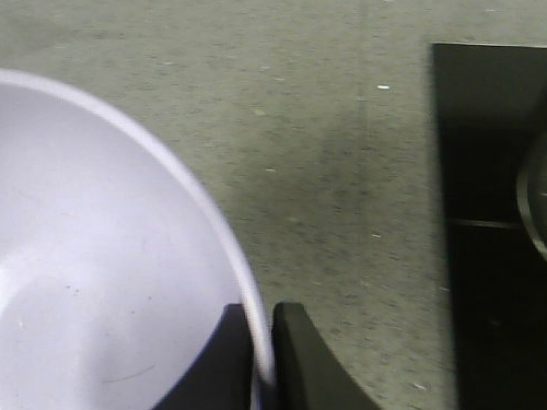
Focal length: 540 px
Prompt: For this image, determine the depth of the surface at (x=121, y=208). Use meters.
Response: approximately 0.147 meters

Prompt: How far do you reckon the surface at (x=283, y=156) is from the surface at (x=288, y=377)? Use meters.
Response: approximately 0.367 meters

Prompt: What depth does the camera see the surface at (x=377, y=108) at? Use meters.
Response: approximately 0.467 meters

